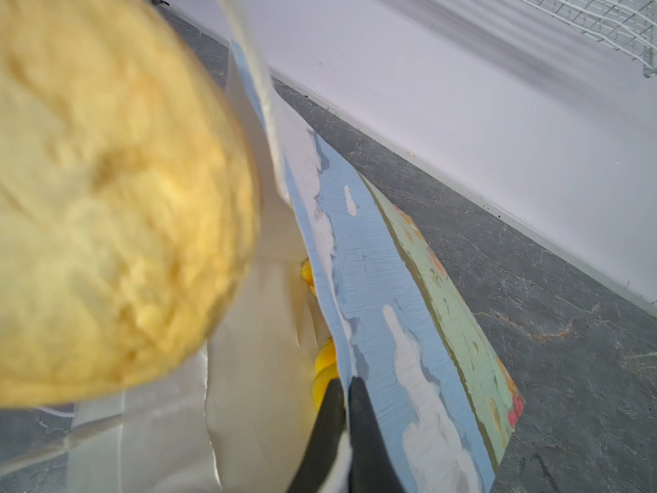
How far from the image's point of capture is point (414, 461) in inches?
3.69

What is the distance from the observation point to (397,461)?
9.4cm

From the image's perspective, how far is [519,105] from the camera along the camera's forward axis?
35.4 cm

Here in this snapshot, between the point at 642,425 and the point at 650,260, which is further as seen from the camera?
the point at 650,260

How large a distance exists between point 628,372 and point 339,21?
2.047 feet

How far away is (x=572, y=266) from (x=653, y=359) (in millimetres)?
151

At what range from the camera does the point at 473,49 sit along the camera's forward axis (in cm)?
34.3

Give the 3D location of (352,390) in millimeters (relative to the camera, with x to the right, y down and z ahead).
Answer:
(8, 40, 83)

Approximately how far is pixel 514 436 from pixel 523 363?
0.082 metres

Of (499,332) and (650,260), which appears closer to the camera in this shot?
(499,332)

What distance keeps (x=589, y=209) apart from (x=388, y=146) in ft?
1.043

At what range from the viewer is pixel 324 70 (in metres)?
0.475

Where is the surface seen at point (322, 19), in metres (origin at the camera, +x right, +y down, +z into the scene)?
(-0.008, -0.332, 0.419)

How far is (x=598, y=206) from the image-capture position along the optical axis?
38.1cm

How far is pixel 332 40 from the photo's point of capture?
1.421 feet

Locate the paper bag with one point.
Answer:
[392, 319]

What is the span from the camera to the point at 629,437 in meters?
0.324
